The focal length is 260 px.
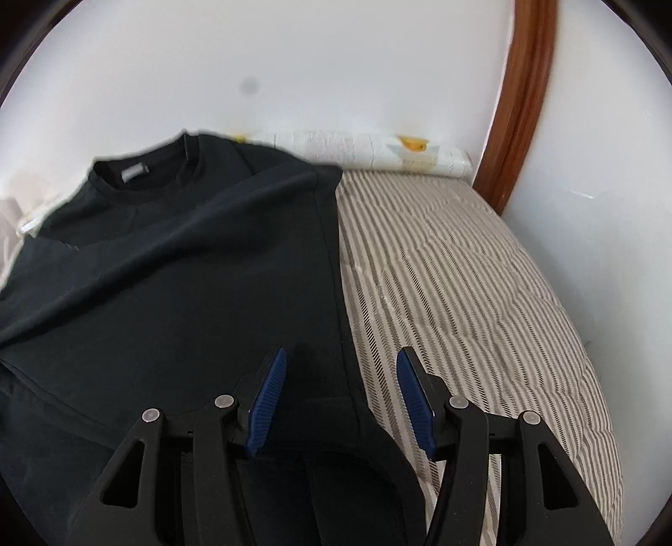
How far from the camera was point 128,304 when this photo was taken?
0.456 feet

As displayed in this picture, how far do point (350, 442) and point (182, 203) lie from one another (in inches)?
10.38

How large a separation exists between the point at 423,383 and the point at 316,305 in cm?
8.4

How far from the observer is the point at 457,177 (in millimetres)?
329

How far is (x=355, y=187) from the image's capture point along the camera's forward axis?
0.930 feet

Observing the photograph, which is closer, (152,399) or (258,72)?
(152,399)

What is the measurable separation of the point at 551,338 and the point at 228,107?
43.9 centimetres

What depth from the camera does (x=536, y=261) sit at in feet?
1.084

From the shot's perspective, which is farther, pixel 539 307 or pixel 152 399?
pixel 539 307

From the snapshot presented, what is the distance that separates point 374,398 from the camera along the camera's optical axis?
0.136 metres

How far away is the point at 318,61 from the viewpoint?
23.6cm

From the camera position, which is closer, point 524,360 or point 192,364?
point 192,364

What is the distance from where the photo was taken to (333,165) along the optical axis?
0.289 meters

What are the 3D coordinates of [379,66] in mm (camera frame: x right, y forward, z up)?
(53, 248, 285)

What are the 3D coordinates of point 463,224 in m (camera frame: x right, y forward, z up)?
(0.135, 0.257, 0.065)

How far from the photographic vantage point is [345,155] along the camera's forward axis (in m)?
0.293

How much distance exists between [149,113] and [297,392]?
39.2 centimetres
